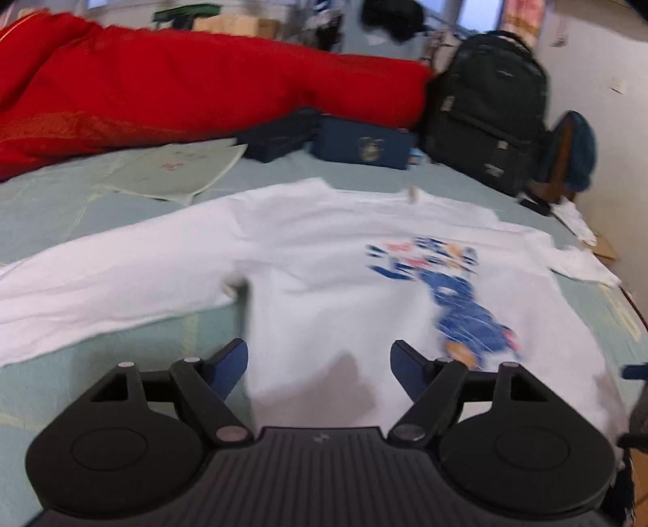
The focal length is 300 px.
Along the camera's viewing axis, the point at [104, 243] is 21.4 centimetres out.
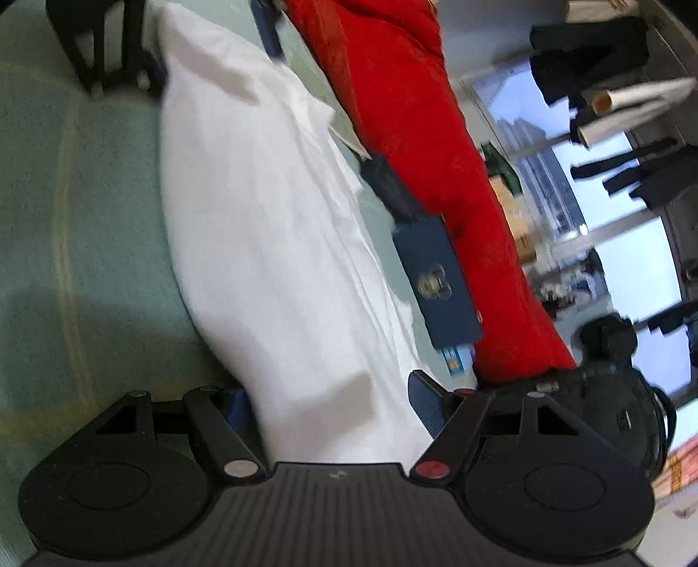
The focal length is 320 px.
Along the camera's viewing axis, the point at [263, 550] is 3.6 centimetres out.
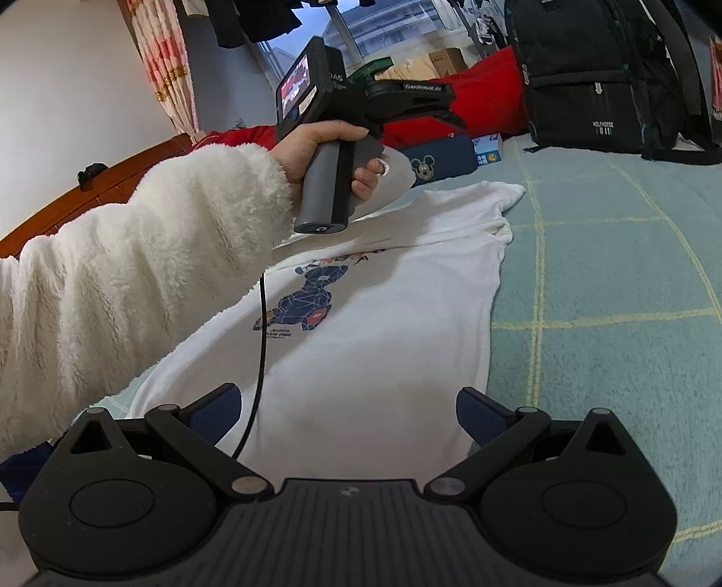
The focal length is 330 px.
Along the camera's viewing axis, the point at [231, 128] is 201.8 centimetres out.
